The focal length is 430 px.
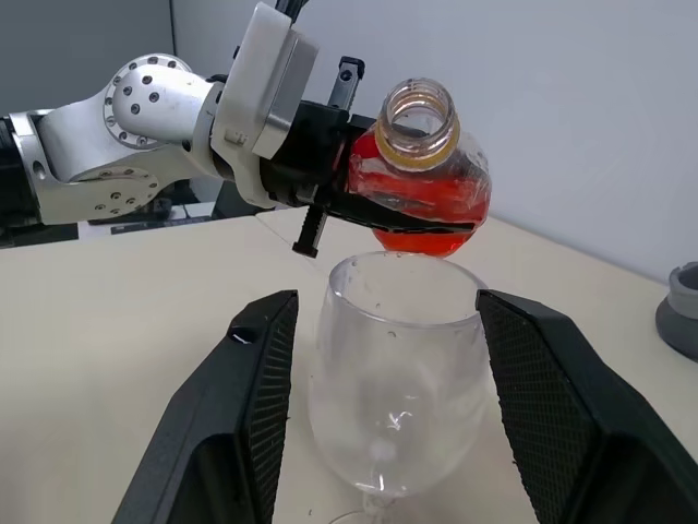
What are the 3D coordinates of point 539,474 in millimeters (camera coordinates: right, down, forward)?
(33, 36, 72)

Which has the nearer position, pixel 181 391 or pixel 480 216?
pixel 181 391

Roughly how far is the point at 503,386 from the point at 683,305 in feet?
1.539

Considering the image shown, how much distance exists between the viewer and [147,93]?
232mm

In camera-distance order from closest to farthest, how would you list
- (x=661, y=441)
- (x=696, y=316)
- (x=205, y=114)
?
(x=661, y=441) < (x=205, y=114) < (x=696, y=316)

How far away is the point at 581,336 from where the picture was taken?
7.4 centimetres

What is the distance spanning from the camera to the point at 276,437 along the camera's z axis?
74 millimetres

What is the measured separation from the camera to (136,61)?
246mm

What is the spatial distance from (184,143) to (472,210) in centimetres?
15.9

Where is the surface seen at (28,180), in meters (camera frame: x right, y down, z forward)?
(-0.173, -0.046, 0.233)

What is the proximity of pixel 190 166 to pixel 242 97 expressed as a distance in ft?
0.338

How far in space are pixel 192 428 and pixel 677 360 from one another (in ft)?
1.675

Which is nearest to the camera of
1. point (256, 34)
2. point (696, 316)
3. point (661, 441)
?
point (661, 441)

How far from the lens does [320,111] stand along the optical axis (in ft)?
0.695

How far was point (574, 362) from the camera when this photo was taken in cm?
6.7

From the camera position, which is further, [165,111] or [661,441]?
[165,111]

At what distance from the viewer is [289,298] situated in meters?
0.095

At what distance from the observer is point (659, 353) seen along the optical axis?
43.2 cm

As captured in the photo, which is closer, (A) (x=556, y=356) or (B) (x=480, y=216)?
(A) (x=556, y=356)

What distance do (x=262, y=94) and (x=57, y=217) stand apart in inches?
6.59

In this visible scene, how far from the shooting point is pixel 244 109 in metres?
0.174

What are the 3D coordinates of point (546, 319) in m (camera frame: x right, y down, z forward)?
(0.037, 0.010, 0.078)

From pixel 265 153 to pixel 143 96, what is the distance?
3.62 inches
